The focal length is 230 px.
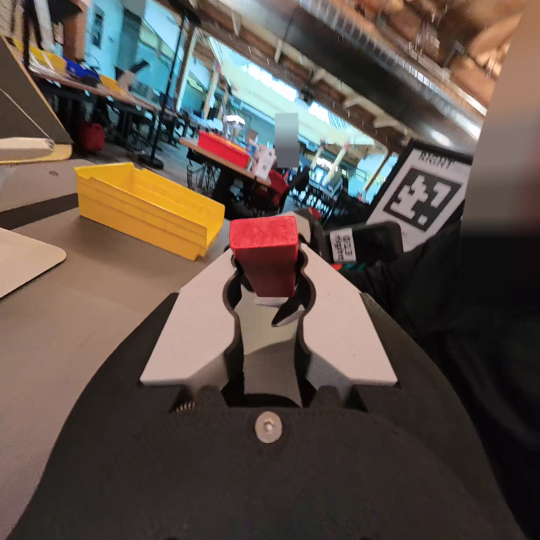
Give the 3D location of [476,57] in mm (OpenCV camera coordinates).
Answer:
(2703, -2788, 2973)

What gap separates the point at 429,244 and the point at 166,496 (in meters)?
0.516

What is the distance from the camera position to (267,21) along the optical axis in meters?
3.321

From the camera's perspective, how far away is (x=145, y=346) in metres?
0.071

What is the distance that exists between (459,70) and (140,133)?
5.368m

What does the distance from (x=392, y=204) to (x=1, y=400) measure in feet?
2.955

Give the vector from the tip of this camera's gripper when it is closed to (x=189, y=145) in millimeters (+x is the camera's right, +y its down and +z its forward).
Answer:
(-608, -922, 1551)

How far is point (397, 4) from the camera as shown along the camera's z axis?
9.081ft

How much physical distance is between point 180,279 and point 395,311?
17.29 inches

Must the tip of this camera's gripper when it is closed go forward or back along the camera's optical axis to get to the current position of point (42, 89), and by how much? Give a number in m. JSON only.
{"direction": "forward", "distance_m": 1.616}

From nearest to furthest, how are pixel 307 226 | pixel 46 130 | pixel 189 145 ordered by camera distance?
pixel 307 226
pixel 46 130
pixel 189 145

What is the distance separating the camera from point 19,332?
0.880ft

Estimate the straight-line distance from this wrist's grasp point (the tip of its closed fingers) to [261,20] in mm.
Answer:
4832

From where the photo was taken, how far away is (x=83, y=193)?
0.475 m

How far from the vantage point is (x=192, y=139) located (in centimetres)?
189.2

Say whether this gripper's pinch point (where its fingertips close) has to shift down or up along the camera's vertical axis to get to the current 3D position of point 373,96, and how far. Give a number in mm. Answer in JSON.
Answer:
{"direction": "up", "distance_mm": 2976}

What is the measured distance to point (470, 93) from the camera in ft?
11.800

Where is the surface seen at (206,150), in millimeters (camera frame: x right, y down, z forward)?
(-483, -911, 1734)

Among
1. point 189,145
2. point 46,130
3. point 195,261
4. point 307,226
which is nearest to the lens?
point 307,226

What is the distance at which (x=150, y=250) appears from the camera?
0.511 metres

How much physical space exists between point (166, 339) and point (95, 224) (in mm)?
572

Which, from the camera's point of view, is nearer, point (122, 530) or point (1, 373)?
point (122, 530)

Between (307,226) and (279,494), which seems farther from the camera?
(307,226)

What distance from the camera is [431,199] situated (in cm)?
66.7

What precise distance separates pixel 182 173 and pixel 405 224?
13.347 ft

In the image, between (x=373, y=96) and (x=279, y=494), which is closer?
(x=279, y=494)

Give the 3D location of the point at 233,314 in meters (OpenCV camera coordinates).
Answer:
(-0.013, 0.016, 0.083)
